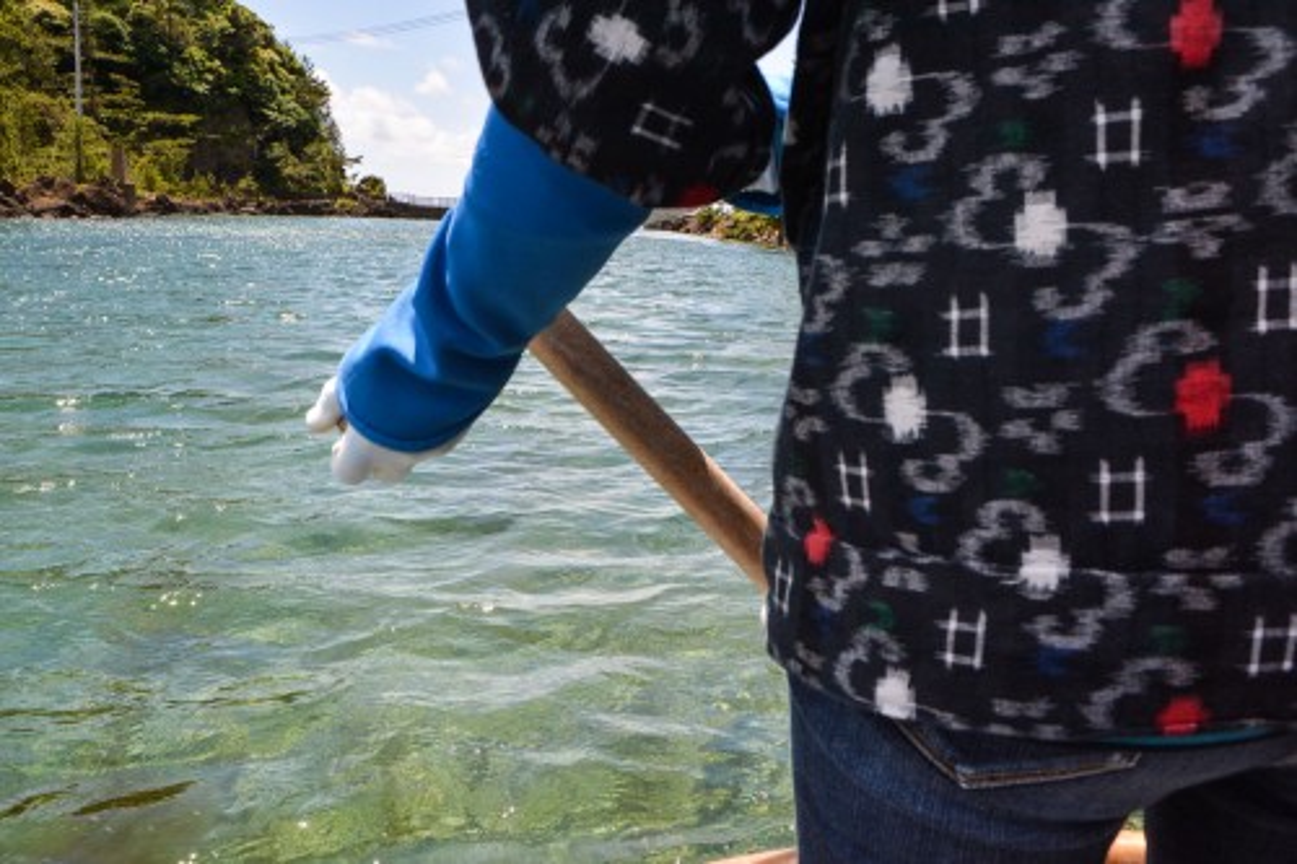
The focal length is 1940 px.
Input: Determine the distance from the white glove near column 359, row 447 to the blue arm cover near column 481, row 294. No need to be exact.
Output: about 0.2 meters
